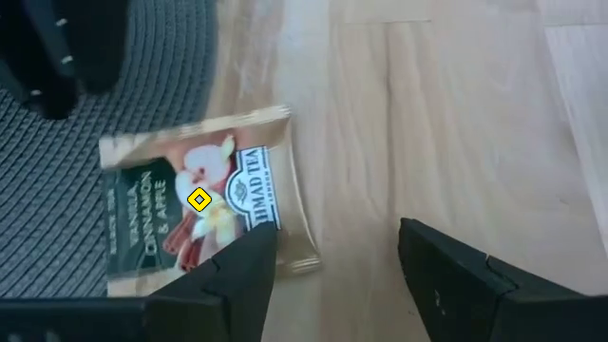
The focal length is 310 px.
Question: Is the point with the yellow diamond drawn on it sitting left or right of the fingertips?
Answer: From the hand's current position, the point with the yellow diamond drawn on it is to the left.

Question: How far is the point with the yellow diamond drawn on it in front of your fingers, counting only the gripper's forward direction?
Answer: Along the gripper's pointing direction, the point with the yellow diamond drawn on it lies ahead of the fingertips by 1.7 cm.

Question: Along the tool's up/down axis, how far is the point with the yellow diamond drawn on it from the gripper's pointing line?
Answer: In the end effector frame, the vertical misalignment between the approach axis and the point with the yellow diamond drawn on it is 0.3 cm up.

